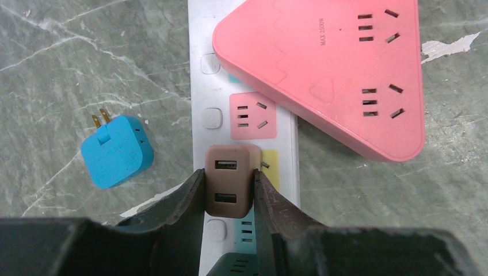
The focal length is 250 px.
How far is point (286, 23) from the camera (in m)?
0.140
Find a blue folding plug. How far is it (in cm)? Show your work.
Pixel: (117, 153)
Edge pixels: (83, 158), (144, 131)
Size in pixels = √((144 - 83)² + (158 - 131)²) = 67 px
True size ≈ 6.7 cm
Depth = focal length · true size / size in pixels = 250 · 6.7 / 67 = 25.0 cm
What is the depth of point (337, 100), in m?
0.139
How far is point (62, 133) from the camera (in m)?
0.271
